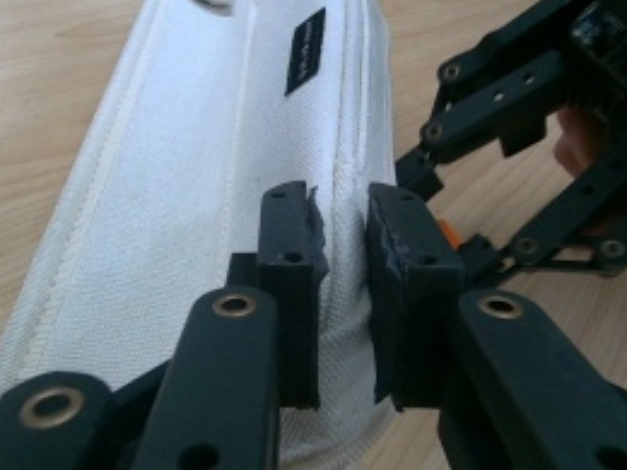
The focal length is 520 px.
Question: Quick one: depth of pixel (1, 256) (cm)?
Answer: The camera is 16.4cm from pixel (1, 256).

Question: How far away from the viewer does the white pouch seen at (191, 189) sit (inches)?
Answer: About 7.3in.

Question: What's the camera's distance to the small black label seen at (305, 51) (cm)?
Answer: Depth: 18.3cm.

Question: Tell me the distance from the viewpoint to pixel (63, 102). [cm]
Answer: That's 21.3cm.

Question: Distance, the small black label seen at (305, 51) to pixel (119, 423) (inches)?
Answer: Straight line: 5.9in.

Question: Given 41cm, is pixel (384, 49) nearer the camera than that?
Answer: yes

